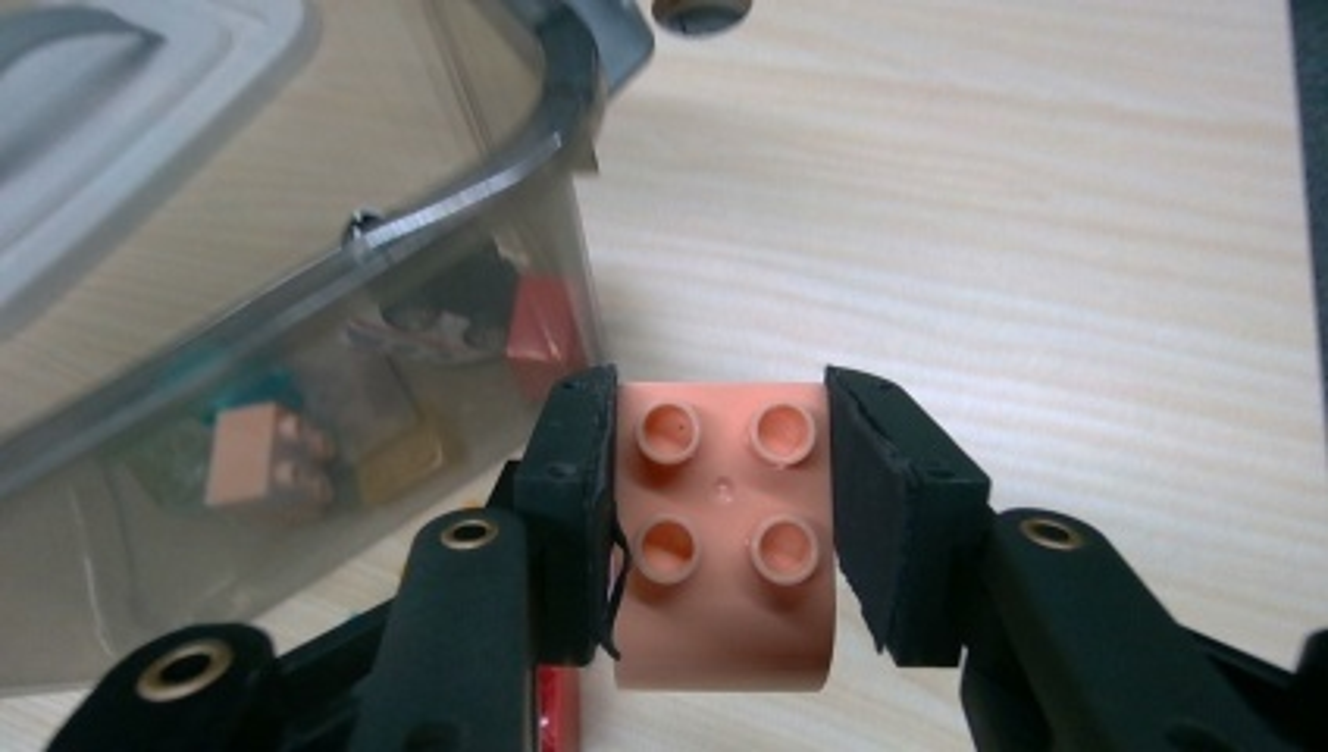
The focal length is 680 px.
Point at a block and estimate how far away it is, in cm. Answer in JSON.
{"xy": [721, 543], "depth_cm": 9.3}
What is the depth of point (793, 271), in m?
0.260
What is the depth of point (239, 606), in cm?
21.0
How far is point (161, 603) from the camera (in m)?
0.180
